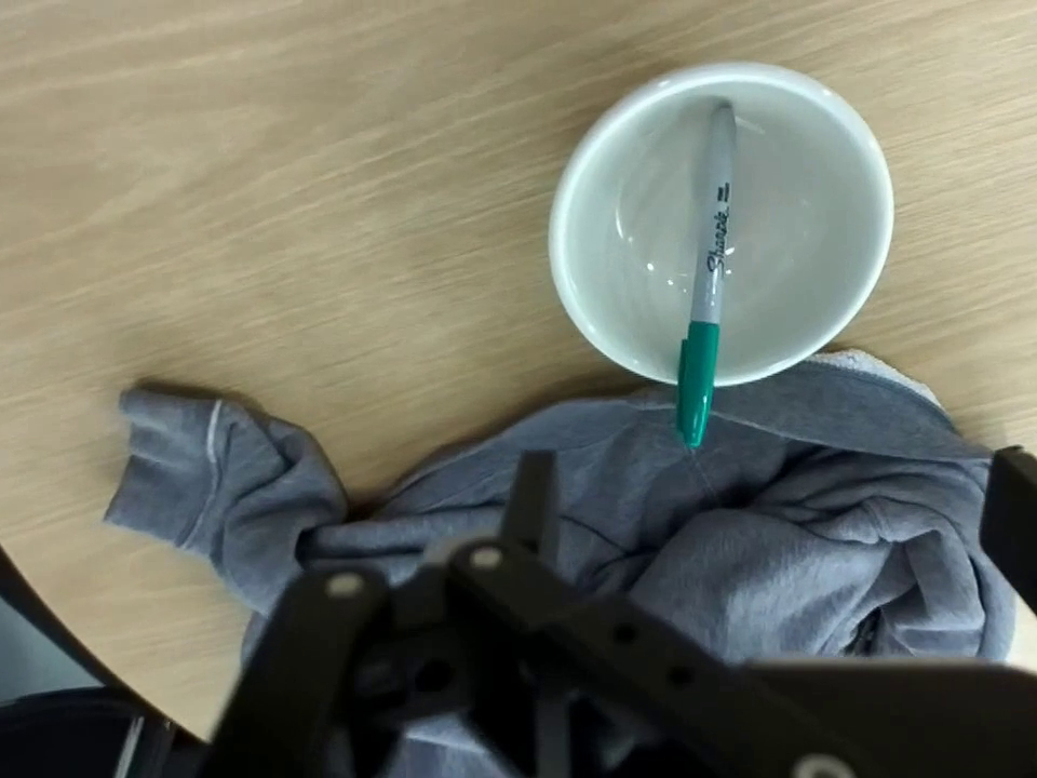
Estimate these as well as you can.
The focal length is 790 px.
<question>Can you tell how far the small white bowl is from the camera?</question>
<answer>355 mm.</answer>
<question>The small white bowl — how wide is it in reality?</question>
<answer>129 mm.</answer>
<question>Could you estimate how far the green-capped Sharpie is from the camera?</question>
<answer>326 mm.</answer>
